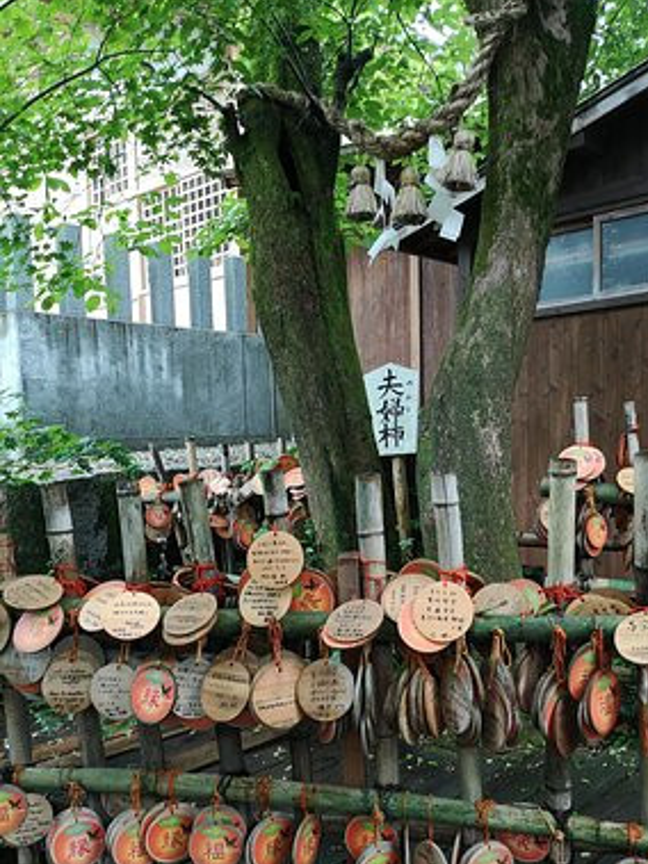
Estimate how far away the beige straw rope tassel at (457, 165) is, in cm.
397.1
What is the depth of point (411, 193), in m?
4.229
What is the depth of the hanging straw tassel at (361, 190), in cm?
445.3
